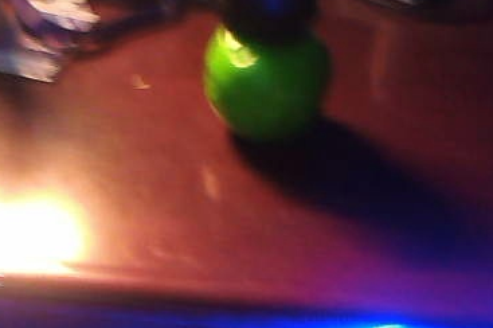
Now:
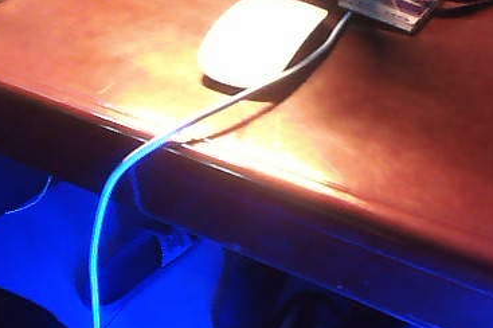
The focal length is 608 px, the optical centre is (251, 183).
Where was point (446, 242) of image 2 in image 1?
[88, 284]
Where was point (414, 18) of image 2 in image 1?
[53, 66]
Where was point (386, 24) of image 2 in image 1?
[25, 78]
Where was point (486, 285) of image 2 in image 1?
[130, 311]
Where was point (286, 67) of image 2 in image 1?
out of view
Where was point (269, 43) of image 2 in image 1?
out of view
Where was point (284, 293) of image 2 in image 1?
hidden
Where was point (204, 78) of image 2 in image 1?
out of view
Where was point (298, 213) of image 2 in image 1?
out of view
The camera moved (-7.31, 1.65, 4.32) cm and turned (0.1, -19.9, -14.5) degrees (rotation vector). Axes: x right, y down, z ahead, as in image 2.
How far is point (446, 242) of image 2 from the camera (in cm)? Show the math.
Match in image 1: (88, 284)
Lens distortion: small
With the camera's turn undone = (88, 284) rotated by (-0.1, 19.9, 14.5) degrees = (281, 265)
Parallax in x = 281 - 446 = -165 px
Pixels from centre = 281 - 251 = 30 px
Depth = (focal length · move right - pixels from centre · move ahead) / parallax = (608 · (-7.31) - 30 · 4.32) / (-165) = (-4444.48 - 129.6) / (-165) = -4574.08 / (-165) = 27.7 cm
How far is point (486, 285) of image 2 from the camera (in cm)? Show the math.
Match in image 1: (130, 311)
Lens distortion: small
With the camera's turn undone = (130, 311) rotated by (-0.1, 19.9, 14.5) degrees = (313, 303)
Parallax in x = 313 - 486 = -173 px
Pixels from centre = 313 - 251 = 62 px
Depth = (focal length · move right - pixels from centre · move ahead) / parallax = (608 · (-7.31) - 62 · 4.32) / (-173) = (-4444.48 - 267.84) / (-173) = -4712.32 / (-173) = 27.2 cm
